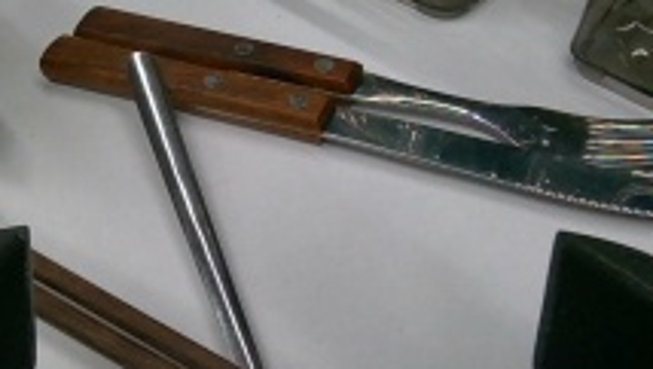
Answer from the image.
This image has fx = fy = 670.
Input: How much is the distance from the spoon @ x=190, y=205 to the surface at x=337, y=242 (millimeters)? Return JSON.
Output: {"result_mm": 40}
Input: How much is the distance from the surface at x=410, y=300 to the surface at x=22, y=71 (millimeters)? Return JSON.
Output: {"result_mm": 152}
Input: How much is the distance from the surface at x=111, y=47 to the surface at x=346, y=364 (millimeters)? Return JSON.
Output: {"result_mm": 127}
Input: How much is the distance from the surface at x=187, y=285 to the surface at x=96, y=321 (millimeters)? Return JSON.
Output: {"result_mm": 24}
